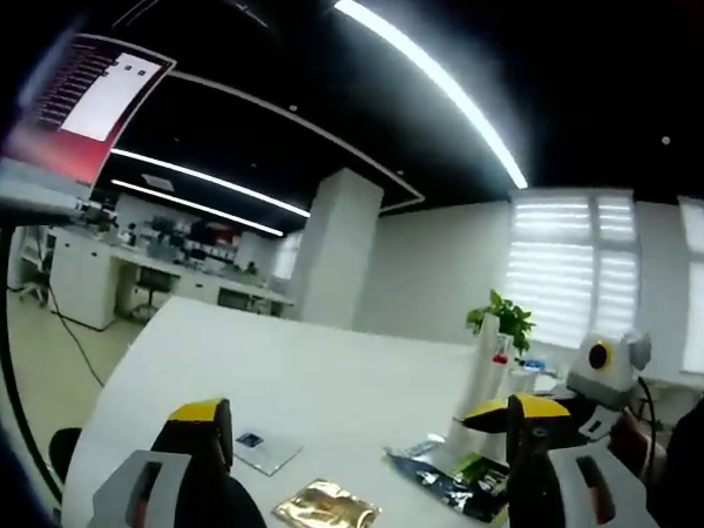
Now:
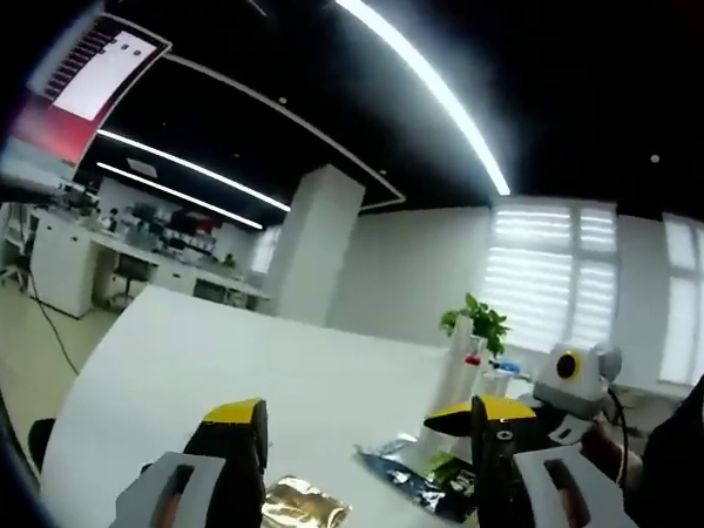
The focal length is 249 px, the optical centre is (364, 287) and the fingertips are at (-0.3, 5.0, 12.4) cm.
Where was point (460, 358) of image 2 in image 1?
[488, 357]
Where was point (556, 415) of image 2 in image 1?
[588, 408]
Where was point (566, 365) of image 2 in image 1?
[597, 355]
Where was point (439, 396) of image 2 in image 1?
[468, 395]
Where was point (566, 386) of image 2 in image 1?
[598, 376]
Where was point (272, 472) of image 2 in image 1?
[301, 476]
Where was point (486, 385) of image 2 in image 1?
[515, 382]
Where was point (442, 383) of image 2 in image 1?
[471, 382]
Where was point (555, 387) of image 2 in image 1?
[588, 378]
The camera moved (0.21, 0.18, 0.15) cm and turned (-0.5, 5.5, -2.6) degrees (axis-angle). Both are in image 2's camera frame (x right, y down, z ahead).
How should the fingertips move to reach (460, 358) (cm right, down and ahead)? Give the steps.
In image 1: (488, 357)
Lens distortion: too large to triangulate
Estimated depth ~ 30.9 cm
Right of the camera ~ 12.9 cm
Down from the camera ~ 9.6 cm
From the fingertips = (right, down, depth) - fingertips = (12.9, 9.6, 30.9) - (-0.3, 5.0, 12.4) = (13.2, 4.6, 18.5) cm
Between the fingers? no
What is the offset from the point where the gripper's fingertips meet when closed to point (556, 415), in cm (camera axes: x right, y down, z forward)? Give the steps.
In image 1: (588, 408)
Lens distortion: too large to triangulate
Estimated depth ~ 15.9 cm
Right of the camera ~ 18.2 cm
Down from the camera ~ 12.2 cm
From the fingertips = (right, down, depth) - fingertips = (18.2, 12.2, 15.9) - (-0.3, 5.0, 12.4) = (18.5, 7.2, 3.5) cm
Between the fingers? no
